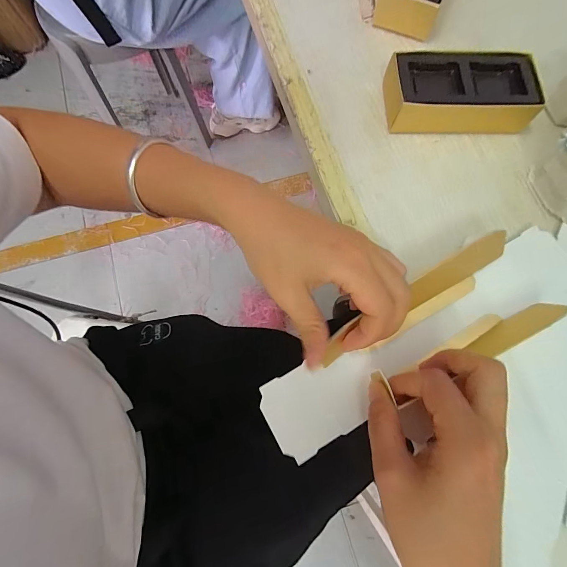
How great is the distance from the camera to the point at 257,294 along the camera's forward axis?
3.177ft

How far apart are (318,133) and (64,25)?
71.2cm

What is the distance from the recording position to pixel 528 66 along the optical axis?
263 millimetres

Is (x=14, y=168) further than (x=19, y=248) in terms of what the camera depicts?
No

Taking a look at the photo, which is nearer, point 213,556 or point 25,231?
point 213,556

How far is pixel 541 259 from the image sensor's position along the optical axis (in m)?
0.242

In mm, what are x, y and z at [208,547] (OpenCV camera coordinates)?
(-70, 247, 299)

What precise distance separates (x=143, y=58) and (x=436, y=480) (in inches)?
59.18

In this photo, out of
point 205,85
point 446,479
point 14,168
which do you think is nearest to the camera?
point 446,479

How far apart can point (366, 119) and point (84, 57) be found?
0.778 m

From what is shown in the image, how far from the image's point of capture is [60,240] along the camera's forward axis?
1026mm

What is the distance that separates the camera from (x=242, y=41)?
0.777m

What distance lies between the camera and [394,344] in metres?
0.224

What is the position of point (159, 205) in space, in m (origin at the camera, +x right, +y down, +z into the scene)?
(-0.091, -0.057, 0.235)

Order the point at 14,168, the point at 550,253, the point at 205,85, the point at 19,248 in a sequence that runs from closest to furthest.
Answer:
the point at 14,168 < the point at 550,253 < the point at 19,248 < the point at 205,85

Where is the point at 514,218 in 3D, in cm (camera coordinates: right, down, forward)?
(18.4, -5.2, 25.4)

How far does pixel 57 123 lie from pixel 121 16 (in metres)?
0.560

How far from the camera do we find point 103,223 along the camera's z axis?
103.2 centimetres

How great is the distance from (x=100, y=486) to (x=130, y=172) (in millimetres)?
237

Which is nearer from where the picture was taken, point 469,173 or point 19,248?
point 469,173

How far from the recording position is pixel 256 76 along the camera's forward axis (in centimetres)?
87.1

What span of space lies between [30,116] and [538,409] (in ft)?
1.359

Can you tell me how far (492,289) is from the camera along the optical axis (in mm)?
236
